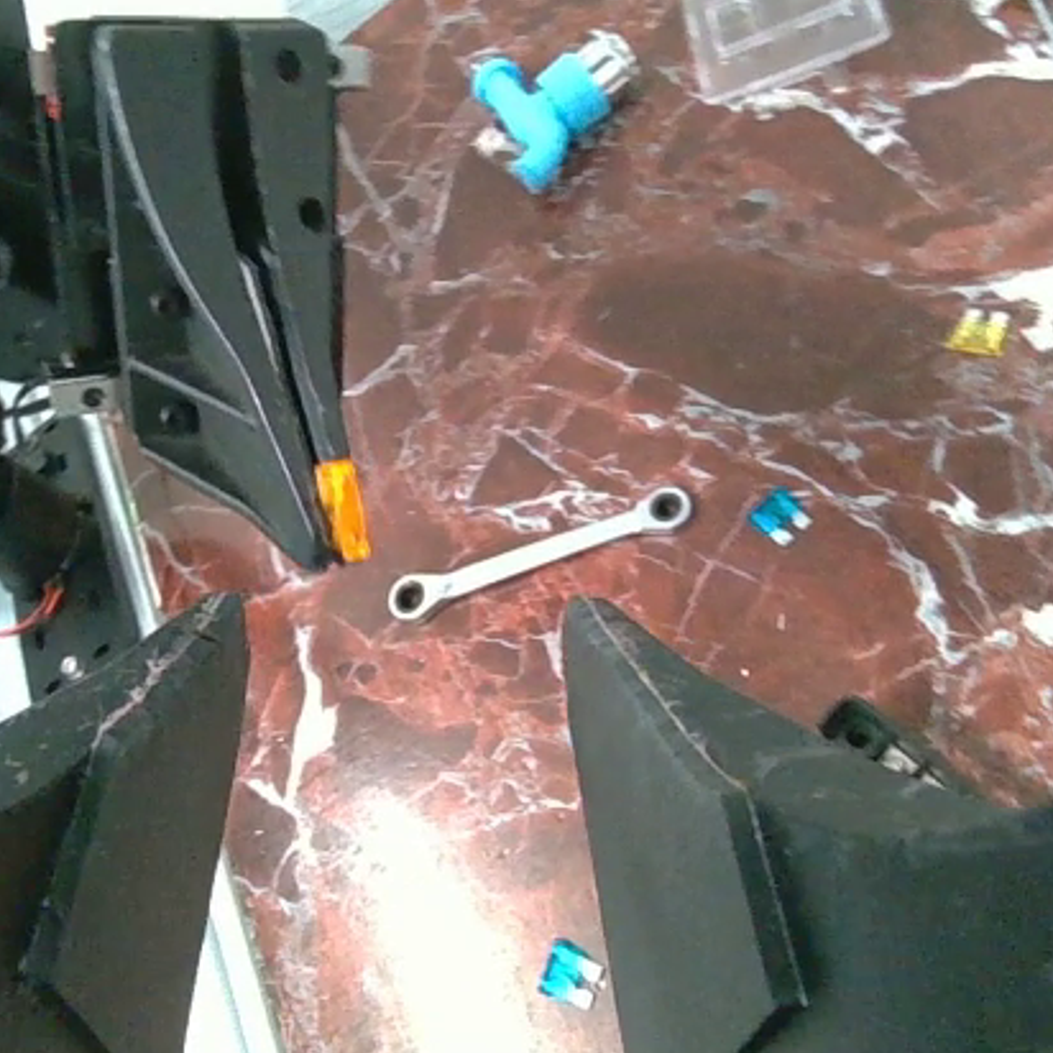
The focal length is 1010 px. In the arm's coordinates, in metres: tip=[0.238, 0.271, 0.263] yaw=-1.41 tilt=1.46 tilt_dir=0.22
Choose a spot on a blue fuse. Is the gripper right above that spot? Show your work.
Blue fuse: pixel (571, 980)
Spot straight below the gripper: (720, 898)
Gap right in the picture ≈ -0.054 m
Gap up in the picture ≈ -0.023 m
Picture right, in the arm's axes = (cos(yaw), sin(yaw)) = (cos(-1.41), sin(-1.41)) = (0.160, -0.987)
Picture up, in the arm's axes = (-sin(yaw), cos(yaw)) = (0.987, 0.160)
Move = gap right * picture right + gap up * picture up = -0.054 * (0.160, -0.987) + (-0.023) * (0.987, 0.160) = (-0.031, 0.050) m
Goal = tip + move = (0.238, 0.271) + (-0.031, 0.050) = (0.207, 0.321) m
Length of the move = sqrt((-0.031)^2 + 0.050^2) = 0.059 m
Lined up (within 0.02 m)? 0.059 >= 0.02, so no
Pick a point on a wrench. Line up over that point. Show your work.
Wrench: pixel (417, 596)
Spot straight below the gripper: (720, 898)
Gap right in the picture ≈ -0.114 m
Gap up in the picture ≈ 0.137 m
Picture right, in the arm's axes = (cos(yaw), sin(yaw)) = (cos(-1.41), sin(-1.41)) = (0.160, -0.987)
Picture up, in the arm's axes = (-sin(yaw), cos(yaw)) = (0.987, 0.160)
Move = gap right * picture right + gap up * picture up = -0.114 * (0.160, -0.987) + 0.137 * (0.987, 0.160) = (0.117, 0.134) m
Goal = tip + move = (0.238, 0.271) + (0.117, 0.134) = (0.355, 0.405) m
Length of the move = sqrt(0.117^2 + 0.134^2) = 0.178 m
Lined up before moving (within 0.02 m)? 0.178 >= 0.02, so no
